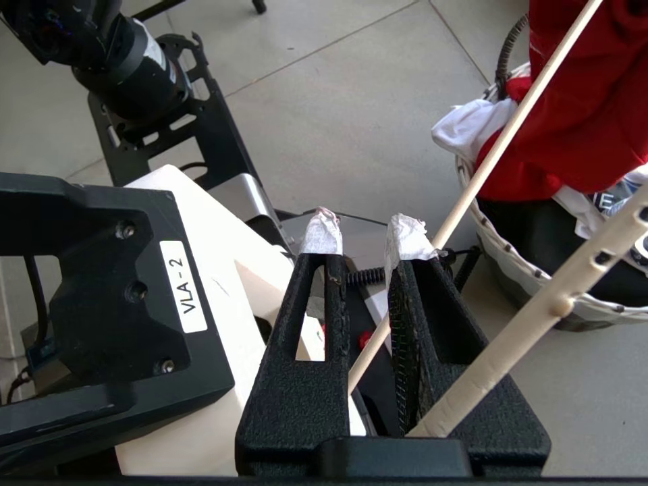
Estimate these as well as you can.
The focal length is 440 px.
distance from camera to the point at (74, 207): 174 mm
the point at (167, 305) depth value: 174 mm
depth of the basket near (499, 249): 520 mm
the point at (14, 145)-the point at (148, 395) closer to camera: the point at (148, 395)
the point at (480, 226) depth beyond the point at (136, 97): 86 mm
